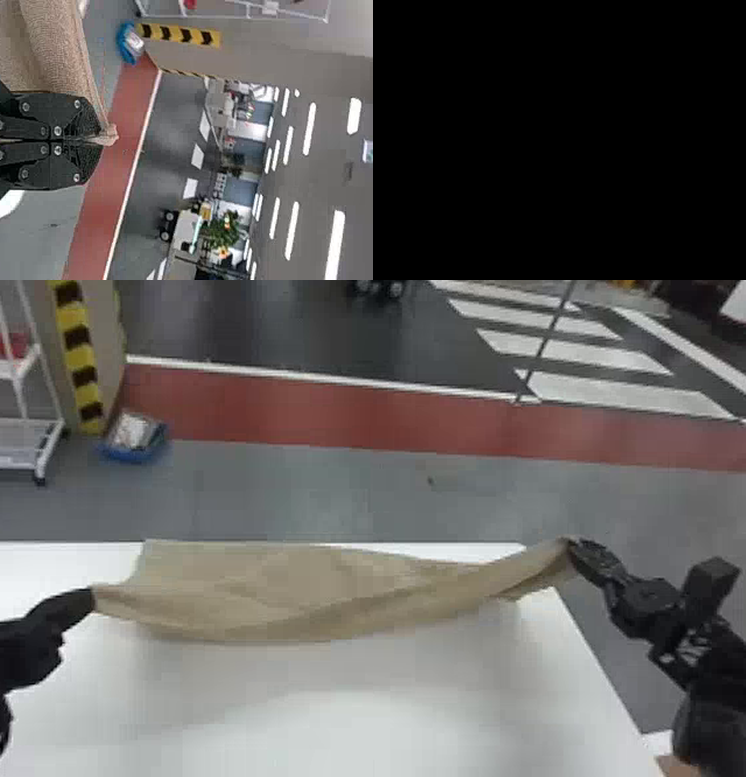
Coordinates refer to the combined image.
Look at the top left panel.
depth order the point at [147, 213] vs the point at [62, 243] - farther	The point at [147, 213]
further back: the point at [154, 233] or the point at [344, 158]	The point at [154, 233]
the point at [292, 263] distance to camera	5.2 m
